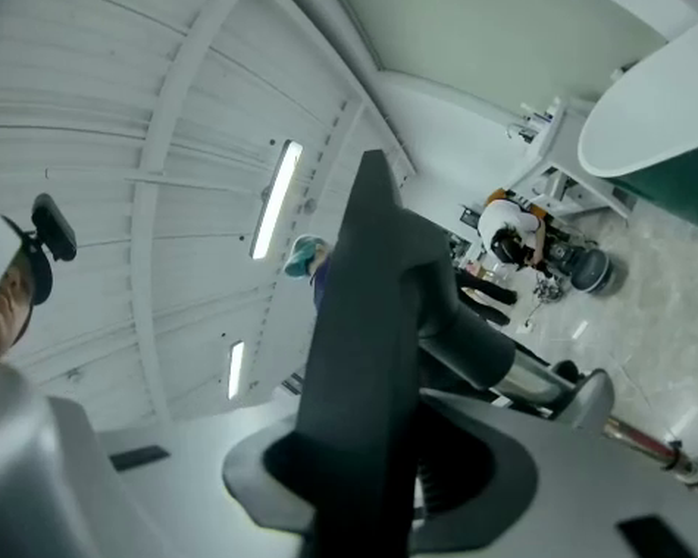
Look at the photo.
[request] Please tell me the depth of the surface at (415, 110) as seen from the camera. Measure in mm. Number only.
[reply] 2272
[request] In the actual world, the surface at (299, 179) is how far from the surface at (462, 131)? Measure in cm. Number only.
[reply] 202.8
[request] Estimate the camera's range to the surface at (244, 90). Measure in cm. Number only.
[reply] 140.5
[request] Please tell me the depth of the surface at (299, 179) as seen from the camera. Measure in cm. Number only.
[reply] 255.6
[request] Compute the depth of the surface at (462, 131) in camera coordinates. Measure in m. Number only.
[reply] 2.093
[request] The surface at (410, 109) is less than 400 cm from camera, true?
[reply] yes
